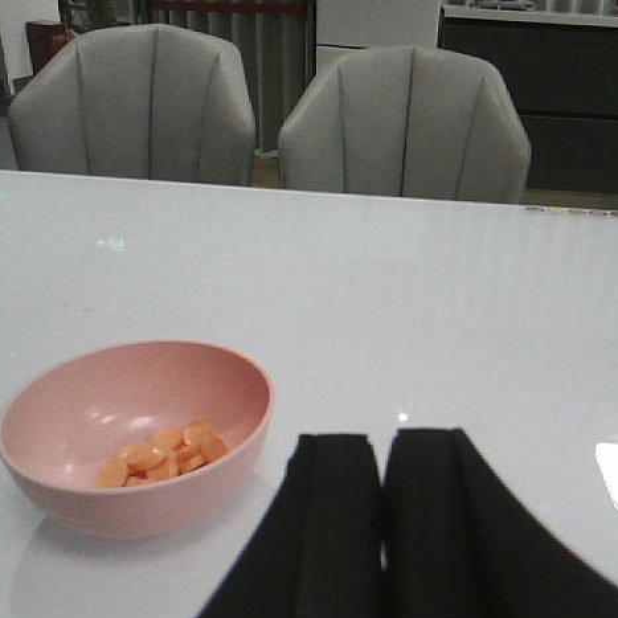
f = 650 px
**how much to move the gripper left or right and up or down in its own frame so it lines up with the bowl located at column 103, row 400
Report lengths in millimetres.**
153 mm to the left and 111 mm down

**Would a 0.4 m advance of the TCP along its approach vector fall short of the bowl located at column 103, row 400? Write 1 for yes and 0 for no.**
0

